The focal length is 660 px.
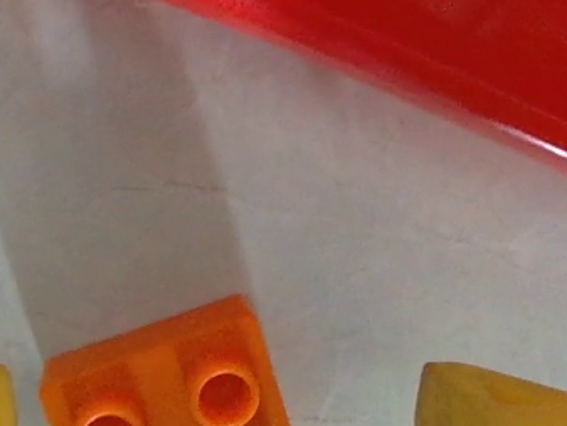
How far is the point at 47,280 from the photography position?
9.4 centimetres

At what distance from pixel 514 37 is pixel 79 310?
0.068 metres

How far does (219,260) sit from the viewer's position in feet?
0.331

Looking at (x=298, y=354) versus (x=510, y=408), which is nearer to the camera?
(x=510, y=408)

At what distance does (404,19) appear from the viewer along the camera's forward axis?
0.066 meters

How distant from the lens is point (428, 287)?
0.111 meters

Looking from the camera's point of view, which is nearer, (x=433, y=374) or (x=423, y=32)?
(x=423, y=32)

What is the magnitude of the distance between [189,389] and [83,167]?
3.4 cm

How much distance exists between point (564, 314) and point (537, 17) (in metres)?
0.067

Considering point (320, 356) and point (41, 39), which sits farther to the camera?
point (320, 356)

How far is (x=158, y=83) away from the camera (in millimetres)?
93

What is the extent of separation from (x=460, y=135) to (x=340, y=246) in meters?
0.026

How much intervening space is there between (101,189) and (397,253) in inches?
1.87

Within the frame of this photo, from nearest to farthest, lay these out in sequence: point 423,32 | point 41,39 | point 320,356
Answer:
point 423,32 < point 41,39 < point 320,356

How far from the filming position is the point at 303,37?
0.067m

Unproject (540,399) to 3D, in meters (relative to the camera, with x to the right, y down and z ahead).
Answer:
(0.030, 0.021, 0.083)

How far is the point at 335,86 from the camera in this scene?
0.100 m

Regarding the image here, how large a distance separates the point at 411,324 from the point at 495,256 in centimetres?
1.8

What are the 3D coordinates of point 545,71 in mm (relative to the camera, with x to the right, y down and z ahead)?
(27, -15, 69)

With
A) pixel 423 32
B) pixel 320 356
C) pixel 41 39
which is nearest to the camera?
pixel 423 32

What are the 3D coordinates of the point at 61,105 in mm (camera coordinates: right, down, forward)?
(-32, -15, 90)

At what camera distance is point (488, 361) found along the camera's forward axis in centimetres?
11.6

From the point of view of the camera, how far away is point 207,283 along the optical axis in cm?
10.1
